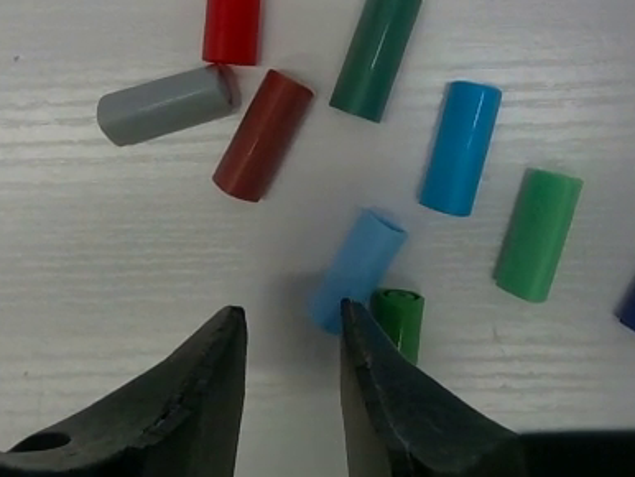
What depth does the camera see the spot at [500, 393] at?
A) 10 cm
B) 30 cm
C) 17 cm
D) 5 cm
Answer:
C)
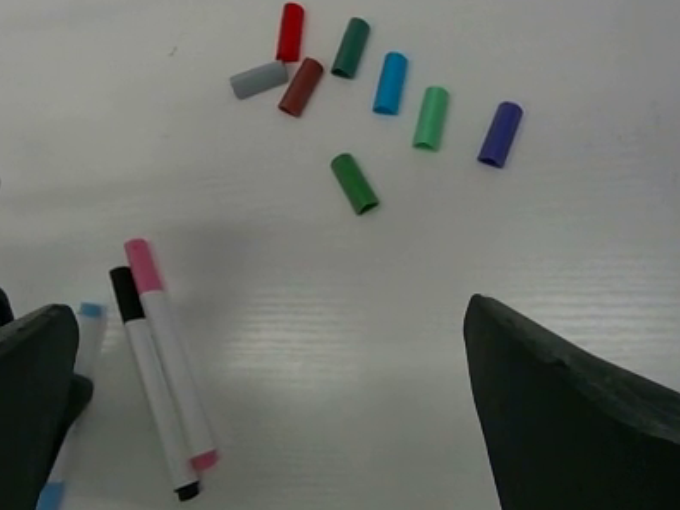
What depth does the camera see the spot at [11, 248] at?
A) 21 cm
B) 37 cm
Answer:
B)
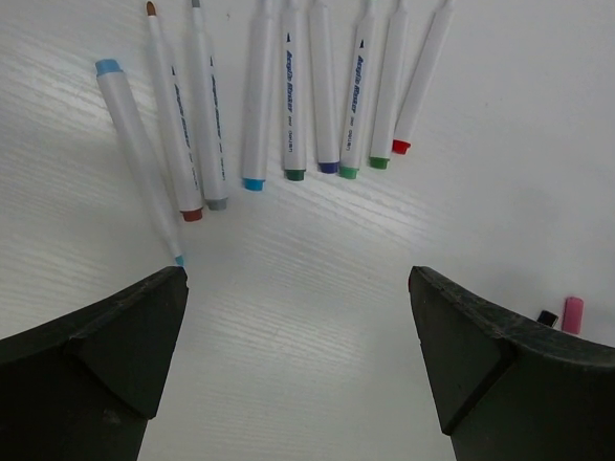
What depth does the camera see the spot at [576, 240] at?
A) 34 cm
B) 69 cm
C) 17 cm
Answer:
A)
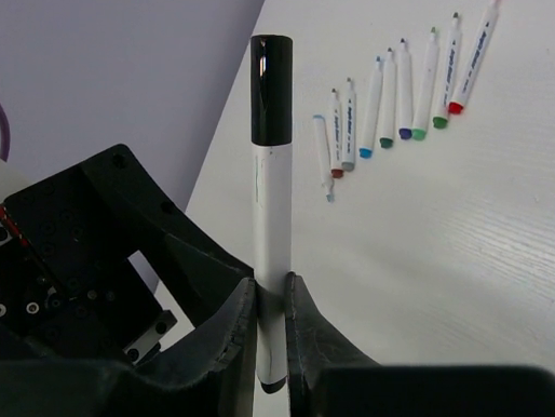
What depth does the camera see the spot at [225, 65] at?
A) 71 cm
B) 34 cm
Answer:
A)
